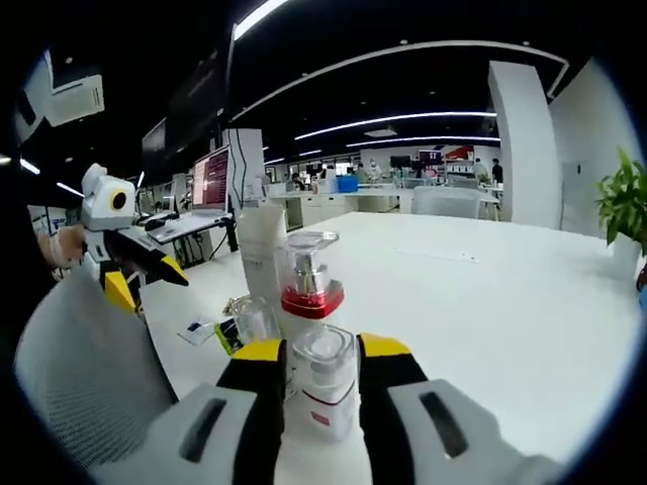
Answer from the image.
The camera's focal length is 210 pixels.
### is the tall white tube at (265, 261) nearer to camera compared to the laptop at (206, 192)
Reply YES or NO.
YES

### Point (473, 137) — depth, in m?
around 3.653m

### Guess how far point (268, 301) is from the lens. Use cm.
around 15.8cm

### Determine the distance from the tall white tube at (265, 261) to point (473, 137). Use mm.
around 5651mm

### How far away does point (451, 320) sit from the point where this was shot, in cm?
around 25.3cm

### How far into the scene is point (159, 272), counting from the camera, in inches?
around 8.2in

